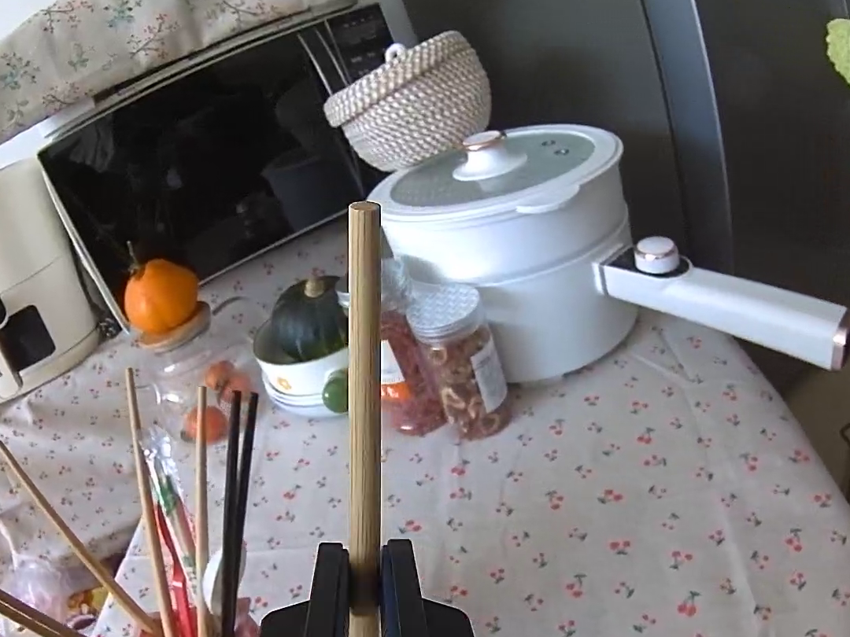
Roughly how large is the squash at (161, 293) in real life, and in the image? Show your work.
True size: about 7.5 cm
Endpoints: (148, 333), (172, 262)
Apparent size = sqrt((172 - 148)^2 + (333 - 262)^2) = 75 px
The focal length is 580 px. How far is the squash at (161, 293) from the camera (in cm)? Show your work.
Distance = focal length * true size / apparent size = 580 * 7.5 / 75 = 58.0 cm
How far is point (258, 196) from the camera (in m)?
0.675
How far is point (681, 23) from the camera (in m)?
0.432
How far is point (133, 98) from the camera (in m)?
0.555
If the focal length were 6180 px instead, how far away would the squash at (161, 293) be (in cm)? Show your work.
Distance = focal length * true size / apparent size = 6180 * 7.5 / 75 = 618.0 cm
